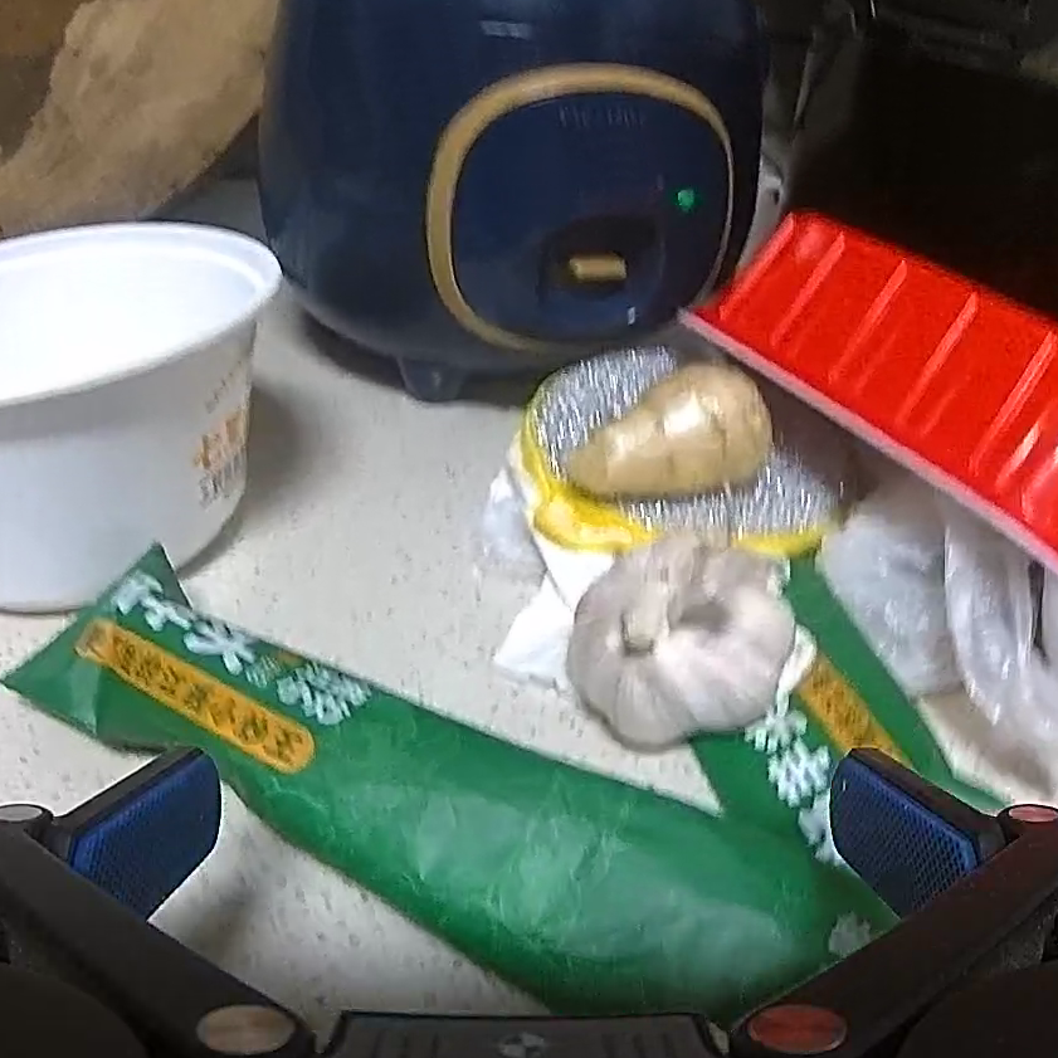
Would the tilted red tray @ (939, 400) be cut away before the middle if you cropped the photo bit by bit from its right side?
Yes
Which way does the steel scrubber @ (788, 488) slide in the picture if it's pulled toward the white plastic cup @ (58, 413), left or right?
Left
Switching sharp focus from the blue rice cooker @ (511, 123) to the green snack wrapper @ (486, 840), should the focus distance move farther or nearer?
Nearer
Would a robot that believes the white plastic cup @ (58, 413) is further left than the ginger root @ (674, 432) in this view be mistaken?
No
